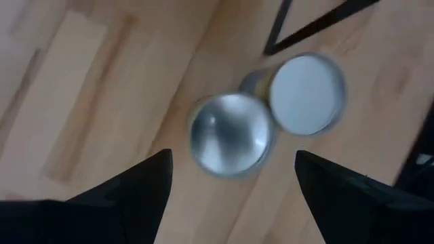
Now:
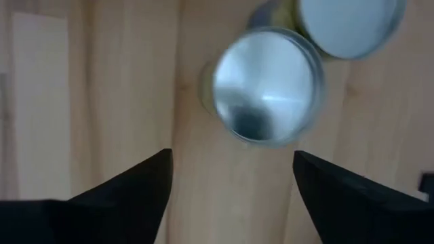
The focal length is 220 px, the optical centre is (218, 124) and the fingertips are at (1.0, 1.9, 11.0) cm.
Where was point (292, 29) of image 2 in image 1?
[262, 100]
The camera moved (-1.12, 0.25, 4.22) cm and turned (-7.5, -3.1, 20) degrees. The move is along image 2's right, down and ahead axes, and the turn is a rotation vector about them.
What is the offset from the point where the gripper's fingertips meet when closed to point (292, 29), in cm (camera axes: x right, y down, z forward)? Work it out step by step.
In image 1: (262, 100)
Lens distortion: small
Corrected for the turn = (262, 100) rotated by (7.5, 3.1, -20) degrees = (259, 54)
Shift in x = 259 − 292 = -33 px
Pixels from centre = 259 − 218 = 41 px
Depth = (focal length × move right − pixels from centre × move ahead) ÷ shift = (220 × (-1.12) − 41 × 4.22) ÷ (-33) = (-246.4 − 173.02) ÷ (-33) = -419.42 ÷ (-33) = 12.7 cm
Right of the camera = (x − centre x) × depth ÷ focal length = (292 − 218) × 12.7 ÷ 220 = 4.3 cm
Down from the camera = (y − centre y) × depth ÷ focal length = (29 − 124) × 12.7 ÷ 220 = -5.5 cm
From the fingertips = (right, down, depth) − fingertips = (4.3, -5.5, 12.7) − (1.0, 1.9, 11.0) = (3.3, -7.4, 1.7) cm
Would closing now pinch that exact spot? no
